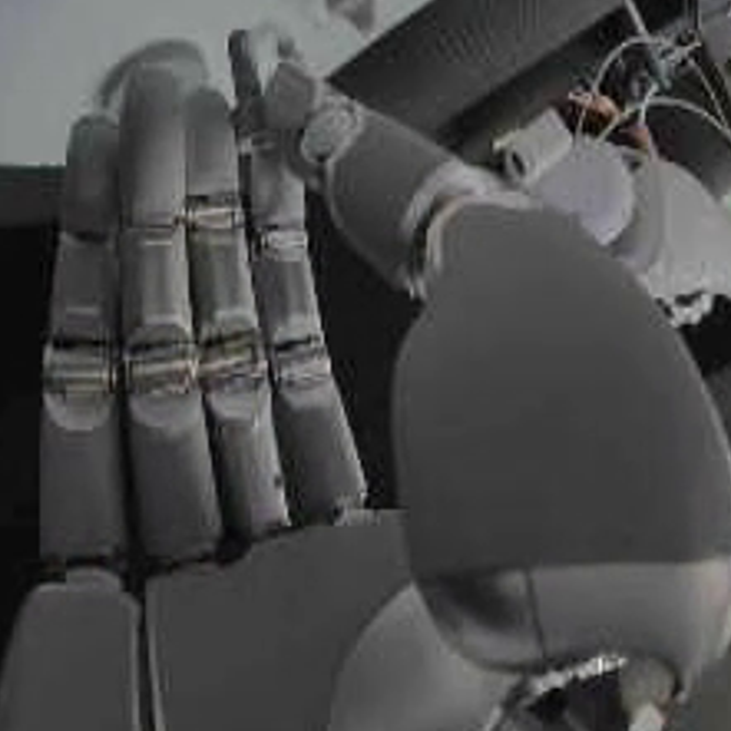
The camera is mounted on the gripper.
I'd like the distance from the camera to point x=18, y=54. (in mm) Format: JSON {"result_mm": 133}
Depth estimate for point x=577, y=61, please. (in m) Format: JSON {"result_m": 1.148}
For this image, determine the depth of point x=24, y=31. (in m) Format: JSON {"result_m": 0.125}
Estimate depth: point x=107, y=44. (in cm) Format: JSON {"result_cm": 16.4}
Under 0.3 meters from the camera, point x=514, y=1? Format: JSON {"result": false}
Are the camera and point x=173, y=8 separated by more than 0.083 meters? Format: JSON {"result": true}
